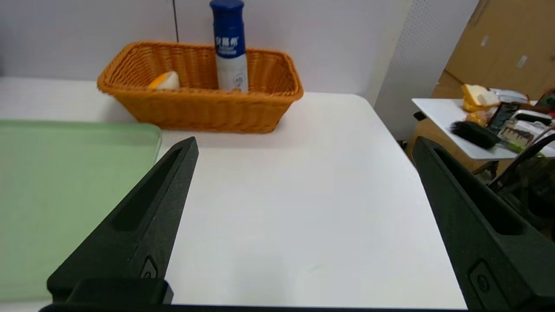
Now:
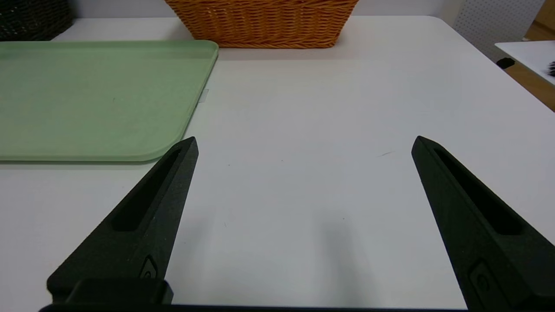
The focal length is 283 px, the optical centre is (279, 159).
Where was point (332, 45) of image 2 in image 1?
[271, 130]
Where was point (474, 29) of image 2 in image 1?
[395, 82]
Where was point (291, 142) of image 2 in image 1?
[233, 258]
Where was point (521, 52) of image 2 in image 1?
[431, 109]
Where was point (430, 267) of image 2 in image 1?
out of view
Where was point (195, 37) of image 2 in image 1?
[138, 121]
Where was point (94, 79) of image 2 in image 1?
[21, 175]
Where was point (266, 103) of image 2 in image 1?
[209, 207]
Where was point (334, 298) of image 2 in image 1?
out of view
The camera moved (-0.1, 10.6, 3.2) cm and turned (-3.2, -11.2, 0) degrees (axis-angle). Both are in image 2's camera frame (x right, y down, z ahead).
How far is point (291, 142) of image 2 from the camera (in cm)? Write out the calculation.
Same point in image 1: (233, 258)
Lens distortion: small
Corrected for the turn = (233, 258) rotated by (3.2, 11.2, 0) degrees = (289, 239)
Disparity in y = 239 - 142 = 97 px
Pixels from centre = 239 - 159 = 80 px
Depth = (focal length * move down - pixels from centre * move ahead) / disparity = (283 * 10.6 - 80 * 3.2) / 97 = (2999.8 - 256) / 97 = 2743.8 / 97 = 28.3 cm
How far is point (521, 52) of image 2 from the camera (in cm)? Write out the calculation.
Same point in image 1: (431, 109)
Lens distortion: small
Corrected for the turn = (431, 109) rotated by (3.2, 11.2, 0) degrees = (514, 84)
Disparity in y = 84 - 52 = 32 px
Pixels from centre = 84 - 159 = -75 px
Depth = (focal length * move down - pixels from centre * move ahead) / disparity = (283 * 10.6 - (-75) * 3.2) / 32 = (2999.8 - (-240)) / 32 = 3239.8 / 32 = 101.2 cm
